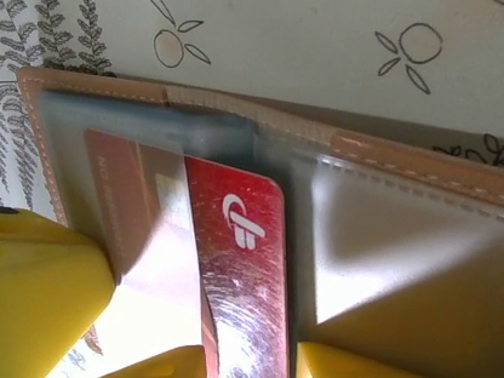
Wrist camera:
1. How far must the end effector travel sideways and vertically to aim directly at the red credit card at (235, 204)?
0.3 centimetres to the left, then 3.3 centimetres up.
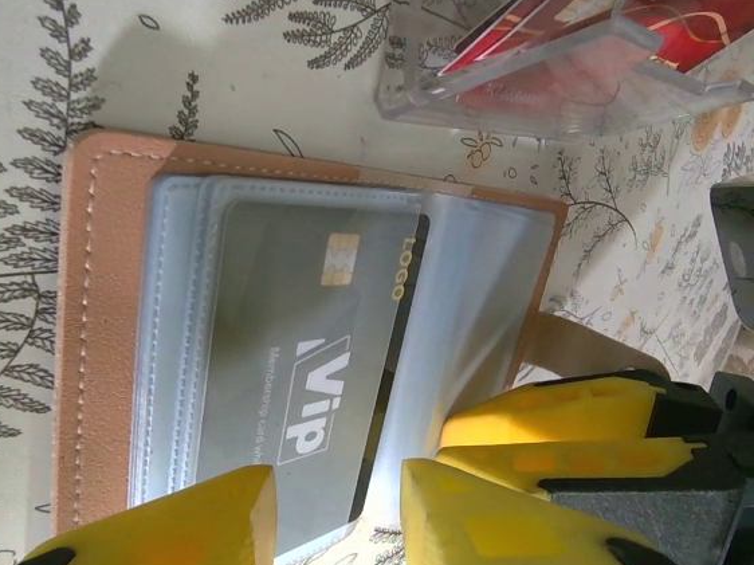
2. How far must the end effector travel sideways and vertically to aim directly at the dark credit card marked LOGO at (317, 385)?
0.5 centimetres to the left, then 0.3 centimetres up.
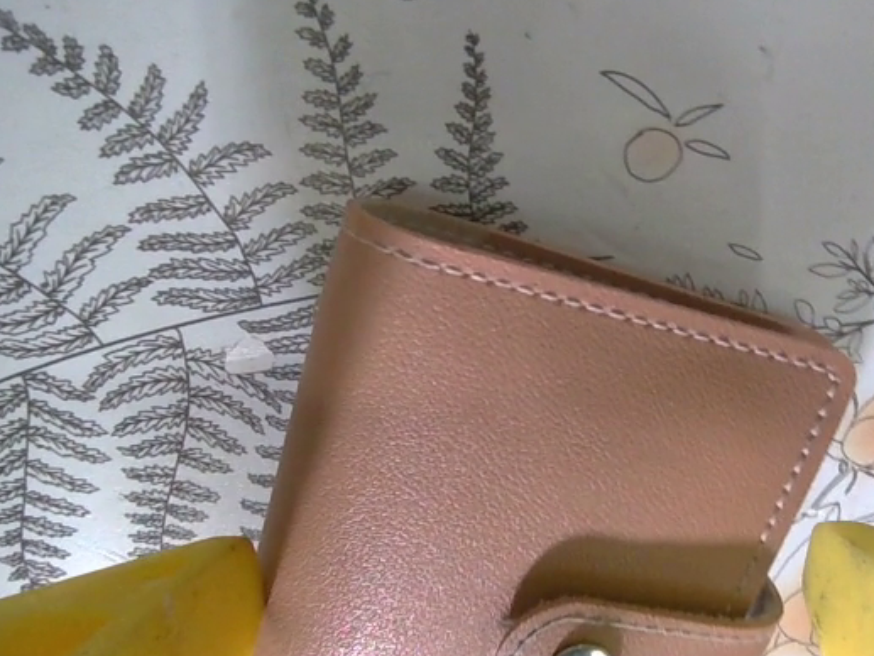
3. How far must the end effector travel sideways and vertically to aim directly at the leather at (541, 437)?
0.1 centimetres to the right, then 2.2 centimetres up.
